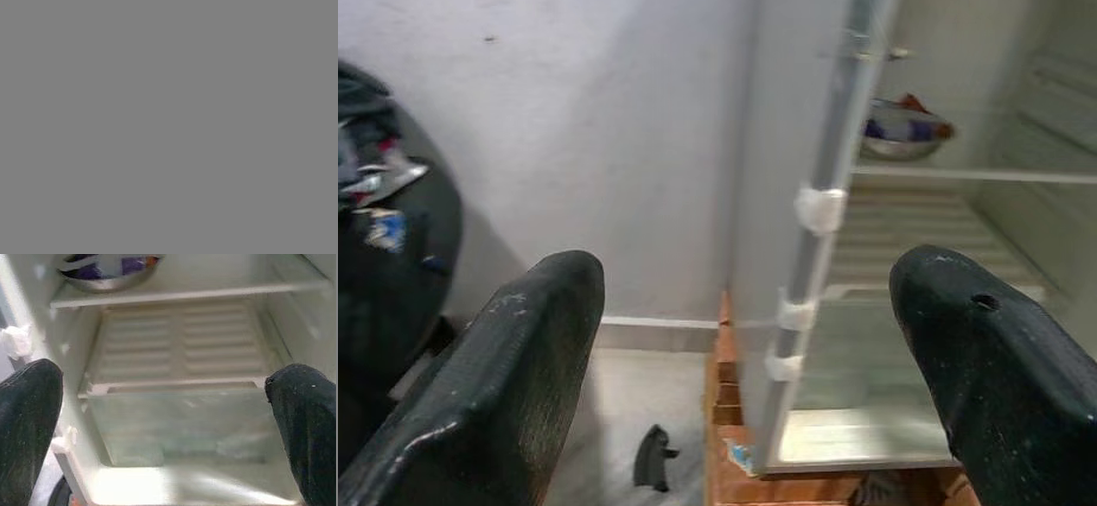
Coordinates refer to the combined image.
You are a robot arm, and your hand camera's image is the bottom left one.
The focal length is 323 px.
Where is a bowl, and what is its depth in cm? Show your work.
Pixel: (109, 261)
Endpoints: (63, 276), (162, 256)
Span in the image = sqrt((162 - 63)^2 + (276 - 256)^2) = 101 px
Real span: about 14.8 cm
Depth = focal length * real span / span in the image = 323 * 14.8 / 101 = 47.3 cm
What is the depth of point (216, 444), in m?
0.634
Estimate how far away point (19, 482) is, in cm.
7.1
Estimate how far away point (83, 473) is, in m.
0.595
